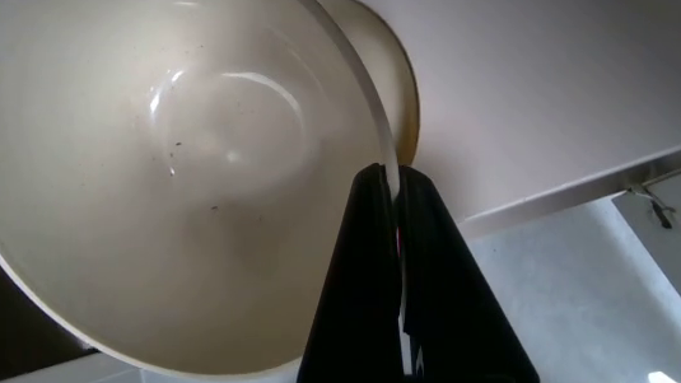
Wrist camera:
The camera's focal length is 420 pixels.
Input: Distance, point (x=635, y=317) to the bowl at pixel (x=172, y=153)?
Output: 55.2 cm
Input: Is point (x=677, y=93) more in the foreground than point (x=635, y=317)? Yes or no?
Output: yes
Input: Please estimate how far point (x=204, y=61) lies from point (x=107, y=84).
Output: 4.0 cm
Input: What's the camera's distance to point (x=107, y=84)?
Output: 17.3 cm
